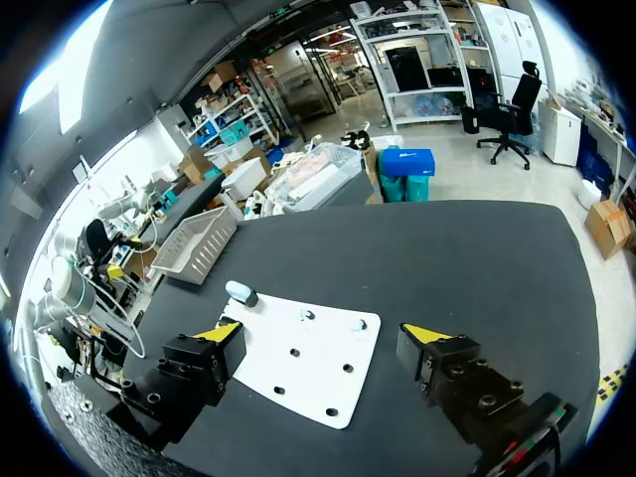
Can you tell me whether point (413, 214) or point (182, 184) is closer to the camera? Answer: That's point (413, 214).
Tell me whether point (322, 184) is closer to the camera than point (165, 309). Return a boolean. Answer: False
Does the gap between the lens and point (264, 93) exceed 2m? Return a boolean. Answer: True
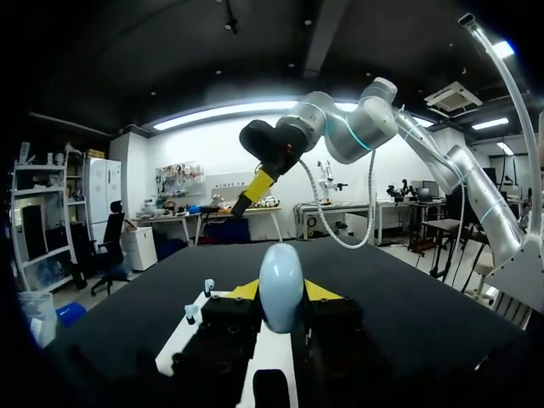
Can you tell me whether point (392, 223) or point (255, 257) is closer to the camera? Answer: That's point (255, 257).
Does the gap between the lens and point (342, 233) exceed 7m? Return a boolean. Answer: False
